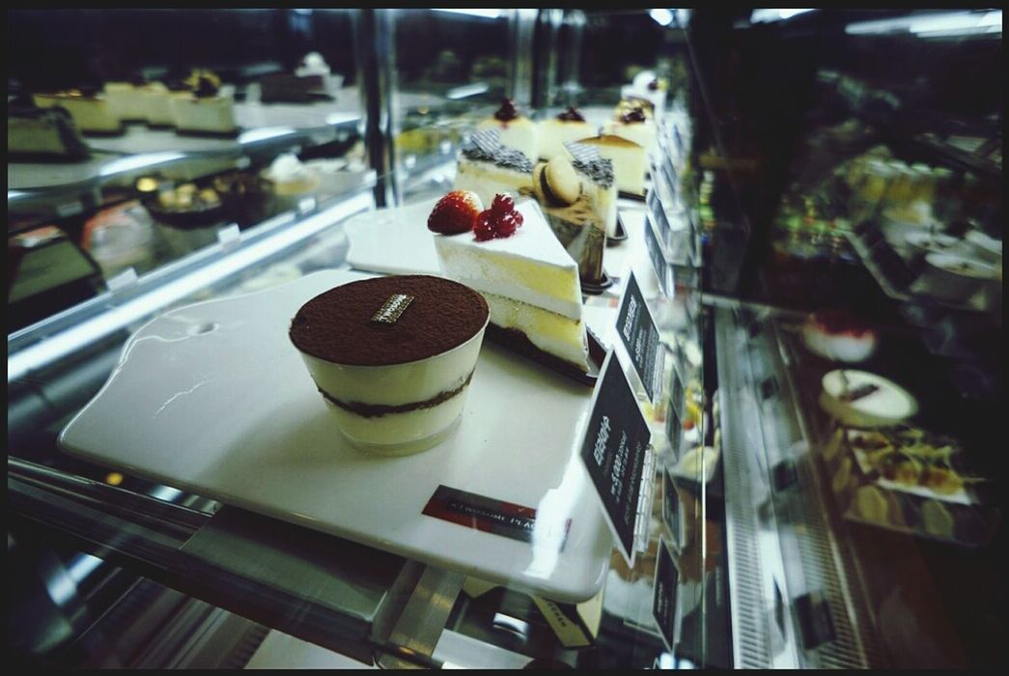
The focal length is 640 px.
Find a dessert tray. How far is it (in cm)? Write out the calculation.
Location: (313, 476)
Edges: (111, 380), (603, 521)
Apparent span = √((603 - 111)² + (521 - 380)²) = 512 px
Physical span ≈ 22.6 cm
Distance from the camera = focal length × physical span / apparent span = 640 × 22.6 / 512 = 28.2 cm
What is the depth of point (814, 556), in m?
0.350
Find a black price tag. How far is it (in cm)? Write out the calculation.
Location: (615, 452)
Edges: (609, 352), (628, 565)
Apparent span = √((628 - 609)² + (565 - 352)²) = 214 px
Physical span ≈ 7.9 cm
Distance from the camera = focal length × physical span / apparent span = 640 × 7.9 / 214 = 23.6 cm
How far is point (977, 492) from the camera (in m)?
0.358
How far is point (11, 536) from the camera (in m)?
0.256
